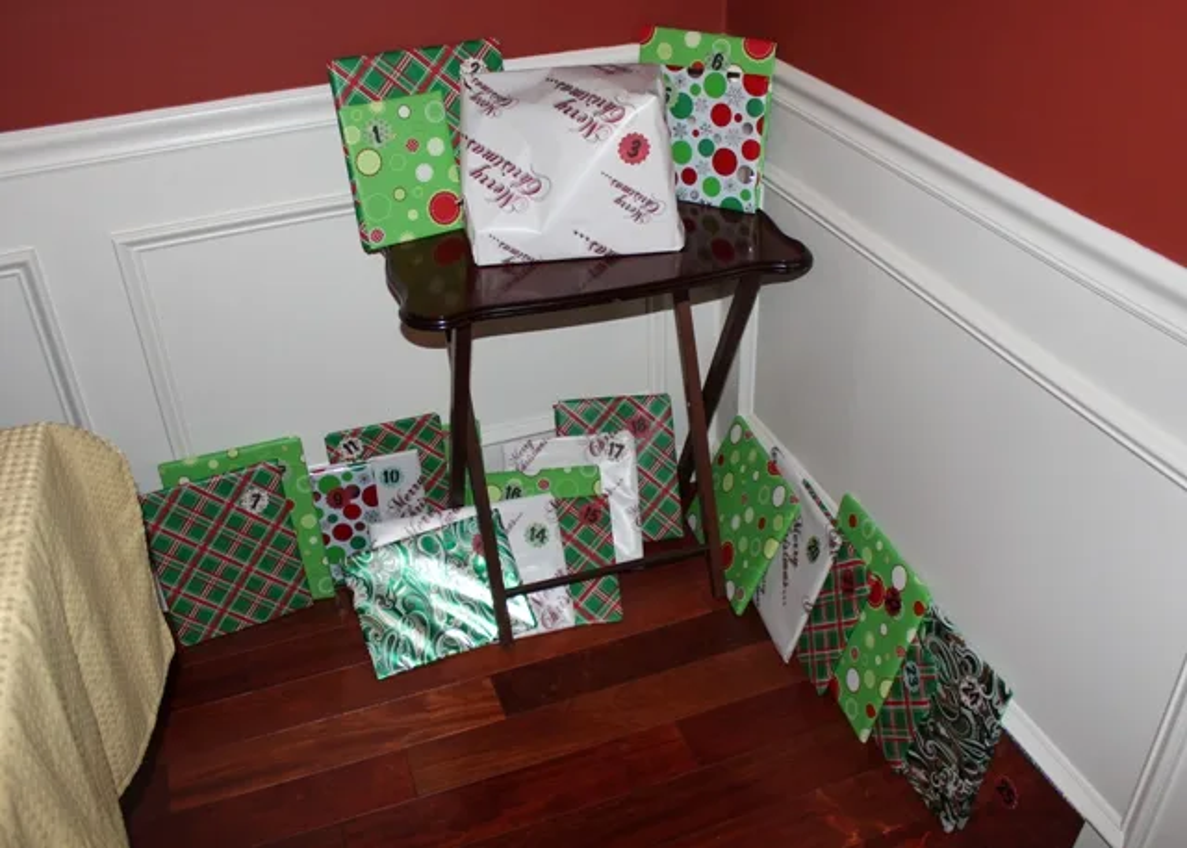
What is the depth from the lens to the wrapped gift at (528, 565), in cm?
232.6
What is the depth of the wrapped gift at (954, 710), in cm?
184.7
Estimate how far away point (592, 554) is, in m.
2.35
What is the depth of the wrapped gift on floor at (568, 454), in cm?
238.0
